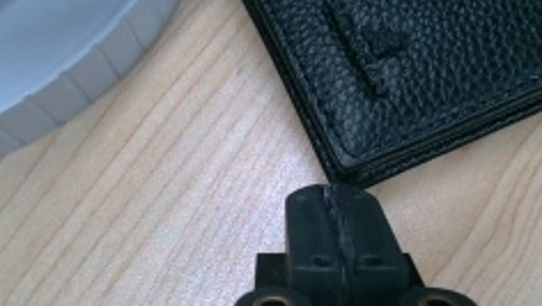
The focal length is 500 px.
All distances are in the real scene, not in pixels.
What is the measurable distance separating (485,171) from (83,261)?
0.328ft

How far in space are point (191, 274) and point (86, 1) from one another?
0.243 feet

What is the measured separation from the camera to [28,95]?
0.394 ft

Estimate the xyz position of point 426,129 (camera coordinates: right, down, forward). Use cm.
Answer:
(3.5, -0.5, 11.3)

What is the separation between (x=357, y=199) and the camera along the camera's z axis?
0.096m

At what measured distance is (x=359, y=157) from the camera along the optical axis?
0.112 metres

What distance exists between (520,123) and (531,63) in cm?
1.5

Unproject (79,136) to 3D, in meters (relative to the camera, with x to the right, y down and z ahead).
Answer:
(-0.050, -0.004, 0.131)

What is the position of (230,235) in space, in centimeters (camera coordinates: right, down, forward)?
(-1.0, 2.0, 11.9)

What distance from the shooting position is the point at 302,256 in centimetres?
7.9

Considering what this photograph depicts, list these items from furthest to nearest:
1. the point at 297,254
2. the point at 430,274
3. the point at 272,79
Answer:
the point at 272,79 → the point at 430,274 → the point at 297,254

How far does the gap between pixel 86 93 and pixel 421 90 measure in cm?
8.3

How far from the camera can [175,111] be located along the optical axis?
132 millimetres

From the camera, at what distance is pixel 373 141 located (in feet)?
0.370

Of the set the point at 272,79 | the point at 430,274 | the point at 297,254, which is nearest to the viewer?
the point at 297,254

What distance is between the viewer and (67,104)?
5.06 inches

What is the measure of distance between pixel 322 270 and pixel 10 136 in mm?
91

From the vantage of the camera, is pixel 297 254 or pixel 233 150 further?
pixel 233 150

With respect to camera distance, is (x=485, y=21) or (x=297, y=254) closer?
(x=297, y=254)

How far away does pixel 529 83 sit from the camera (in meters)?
0.117

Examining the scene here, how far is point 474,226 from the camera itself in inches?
4.57
